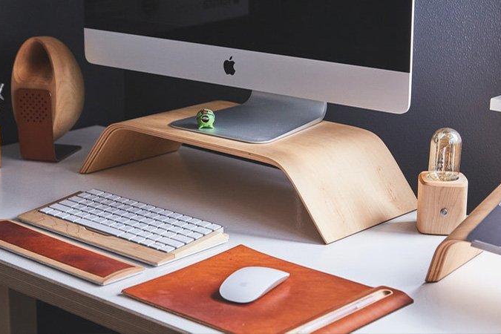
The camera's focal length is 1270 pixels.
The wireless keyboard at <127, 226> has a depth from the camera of 189 centimetres.
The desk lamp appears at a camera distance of 187 centimetres.
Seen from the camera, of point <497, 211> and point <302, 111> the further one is point <302, 111>.
